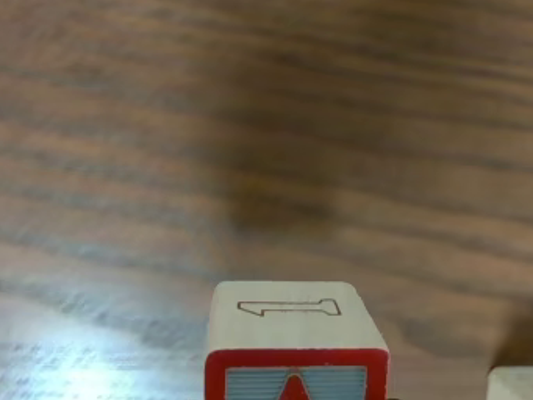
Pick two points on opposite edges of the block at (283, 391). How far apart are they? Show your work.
Physical size ≈ 3.0 cm
Endpoints: (205, 391), (385, 391)
Size in pixels = 385 - 205 = 180 px
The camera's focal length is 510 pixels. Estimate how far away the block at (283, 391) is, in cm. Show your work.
Distance from the camera = focal length * physical size / size in pixels = 510 * 3.0 / 180 = 8.5 cm
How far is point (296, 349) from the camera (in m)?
0.082
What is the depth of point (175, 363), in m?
0.155
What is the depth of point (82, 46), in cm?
13.9
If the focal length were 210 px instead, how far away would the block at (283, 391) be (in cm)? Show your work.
Distance from the camera = focal length * physical size / size in pixels = 210 * 3.0 / 180 = 3.5 cm
